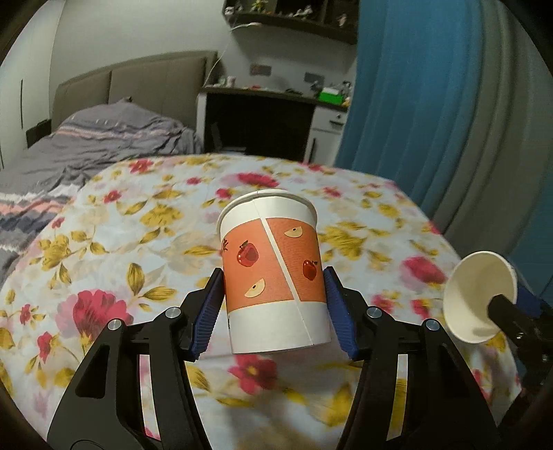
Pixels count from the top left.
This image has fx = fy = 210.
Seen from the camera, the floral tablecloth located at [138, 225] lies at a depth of 25.4 cm.
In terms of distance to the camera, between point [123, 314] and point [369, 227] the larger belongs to point [369, 227].
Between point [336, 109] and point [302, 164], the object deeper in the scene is point [336, 109].
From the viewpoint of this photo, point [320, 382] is 13.5 cm away.
